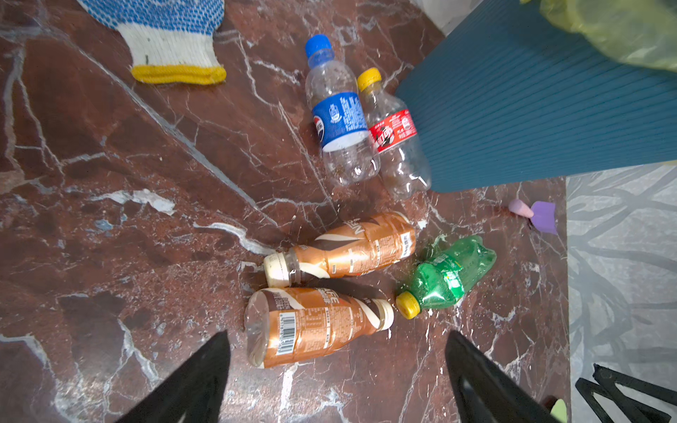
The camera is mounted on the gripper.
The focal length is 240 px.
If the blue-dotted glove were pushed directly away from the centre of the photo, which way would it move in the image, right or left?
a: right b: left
b
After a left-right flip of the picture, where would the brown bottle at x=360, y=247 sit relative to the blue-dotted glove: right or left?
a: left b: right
a
